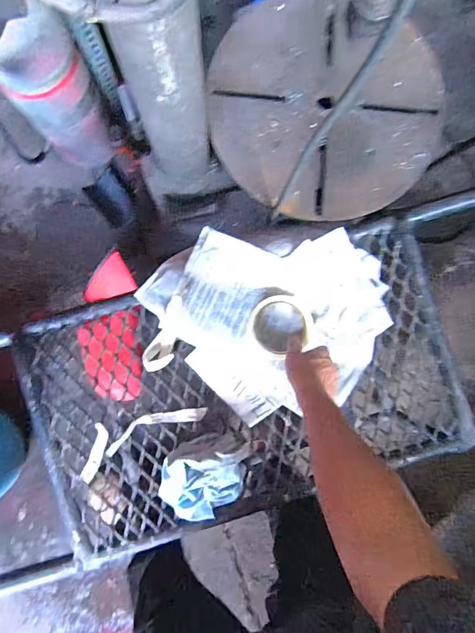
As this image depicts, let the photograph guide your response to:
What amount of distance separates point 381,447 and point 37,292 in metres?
1.05

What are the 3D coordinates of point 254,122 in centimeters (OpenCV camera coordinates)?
(2.9, -33.0, 69.5)

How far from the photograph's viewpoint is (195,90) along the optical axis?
0.51 m

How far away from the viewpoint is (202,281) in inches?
25.99

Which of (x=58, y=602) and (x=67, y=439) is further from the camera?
(x=58, y=602)

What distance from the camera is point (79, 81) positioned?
859 mm

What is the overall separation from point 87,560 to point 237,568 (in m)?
0.66

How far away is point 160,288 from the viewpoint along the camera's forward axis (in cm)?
66.5

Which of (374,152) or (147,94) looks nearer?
(147,94)

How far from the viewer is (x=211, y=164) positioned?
0.76 meters

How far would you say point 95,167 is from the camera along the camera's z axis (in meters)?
1.14

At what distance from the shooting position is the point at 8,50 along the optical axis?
0.69 meters

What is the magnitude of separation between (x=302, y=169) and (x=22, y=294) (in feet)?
3.14

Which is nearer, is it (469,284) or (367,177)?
(367,177)

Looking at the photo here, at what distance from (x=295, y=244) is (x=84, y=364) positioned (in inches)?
15.48

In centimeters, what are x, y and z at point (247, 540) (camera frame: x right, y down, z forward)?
(2.8, 63.9, 118.6)

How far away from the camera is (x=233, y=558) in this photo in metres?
1.17

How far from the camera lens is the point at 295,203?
0.69 metres

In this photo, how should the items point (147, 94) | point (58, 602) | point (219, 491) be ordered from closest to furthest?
point (147, 94) → point (219, 491) → point (58, 602)

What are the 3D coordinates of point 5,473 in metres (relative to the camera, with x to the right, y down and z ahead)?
(-0.629, 0.426, 1.124)

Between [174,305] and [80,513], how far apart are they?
35.7cm

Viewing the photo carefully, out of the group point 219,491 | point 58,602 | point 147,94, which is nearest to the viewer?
point 147,94

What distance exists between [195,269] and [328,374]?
0.875ft
